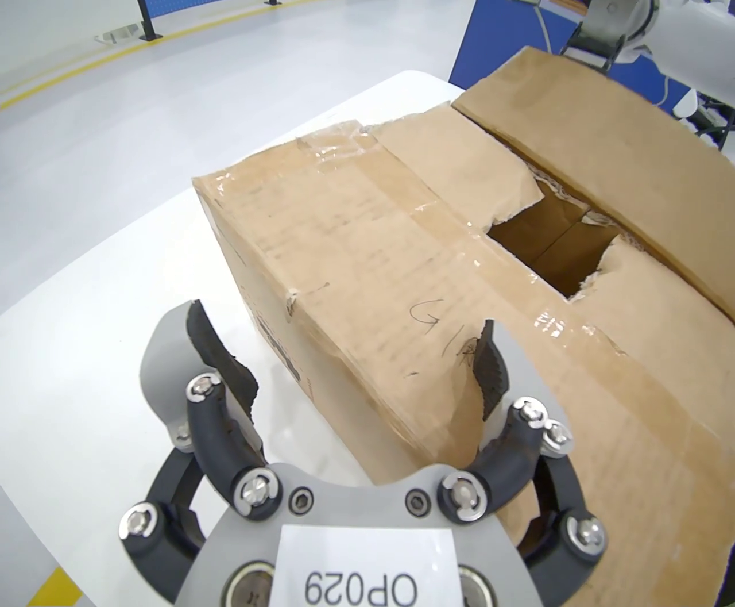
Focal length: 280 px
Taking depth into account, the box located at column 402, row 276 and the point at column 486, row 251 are 52 mm apart.
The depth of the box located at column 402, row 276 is 132 mm.
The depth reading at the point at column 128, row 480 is 206 mm.
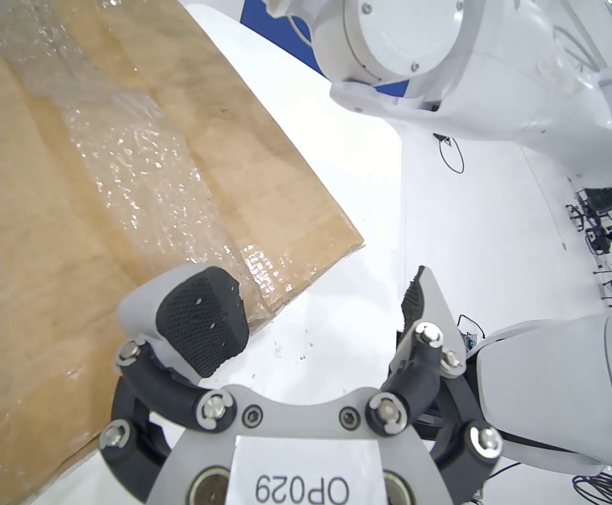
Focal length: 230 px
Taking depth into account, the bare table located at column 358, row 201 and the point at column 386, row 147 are 230 mm apart.
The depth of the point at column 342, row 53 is 146 mm.
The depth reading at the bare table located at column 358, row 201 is 452 mm.
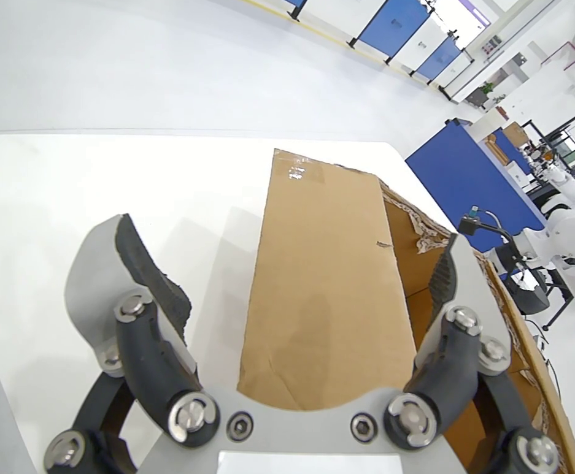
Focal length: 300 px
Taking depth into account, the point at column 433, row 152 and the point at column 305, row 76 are 1846 mm apart.
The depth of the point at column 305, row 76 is 2547 mm.
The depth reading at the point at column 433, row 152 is 1125 mm.
